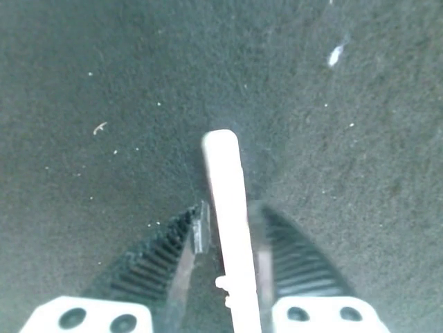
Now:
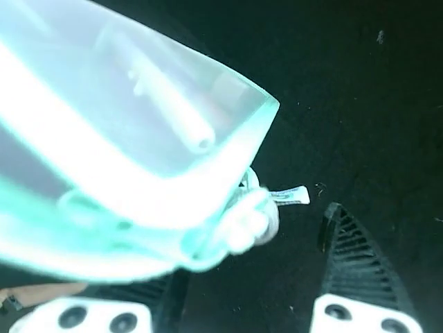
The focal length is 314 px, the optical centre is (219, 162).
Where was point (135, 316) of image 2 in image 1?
on the gripper
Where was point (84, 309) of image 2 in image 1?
on the gripper
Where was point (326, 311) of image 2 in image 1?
on the gripper
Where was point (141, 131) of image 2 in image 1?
out of view
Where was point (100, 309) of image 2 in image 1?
on the gripper
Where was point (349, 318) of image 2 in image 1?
on the gripper
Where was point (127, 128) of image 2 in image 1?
out of view
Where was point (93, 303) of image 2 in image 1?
on the gripper
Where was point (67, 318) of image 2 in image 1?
on the gripper
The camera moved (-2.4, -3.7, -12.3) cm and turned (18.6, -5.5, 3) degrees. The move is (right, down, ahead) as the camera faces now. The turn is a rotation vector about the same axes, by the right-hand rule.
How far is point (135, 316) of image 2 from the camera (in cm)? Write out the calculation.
Same point in image 1: it moves with the camera, so can't triangulate
Depth by eye ~ 7.4 cm
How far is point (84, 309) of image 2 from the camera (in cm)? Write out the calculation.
Same point in image 1: it moves with the camera, so can't triangulate
Depth by eye ~ 7.5 cm
